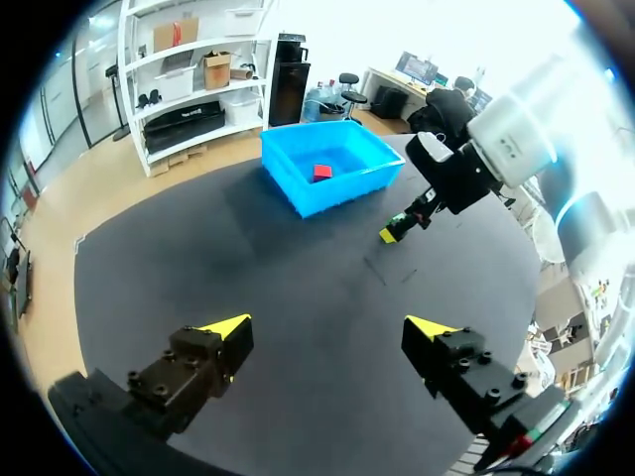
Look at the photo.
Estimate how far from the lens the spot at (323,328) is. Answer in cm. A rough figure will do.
Estimated at 24 cm.
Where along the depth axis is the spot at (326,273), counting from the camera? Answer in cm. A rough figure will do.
Maybe 28 cm.
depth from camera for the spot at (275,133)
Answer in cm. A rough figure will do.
Roughly 33 cm.
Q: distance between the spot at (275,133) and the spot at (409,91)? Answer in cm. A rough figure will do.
About 296 cm.
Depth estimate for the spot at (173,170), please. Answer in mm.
Approximately 1236 mm.
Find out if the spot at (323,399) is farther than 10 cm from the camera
Yes.
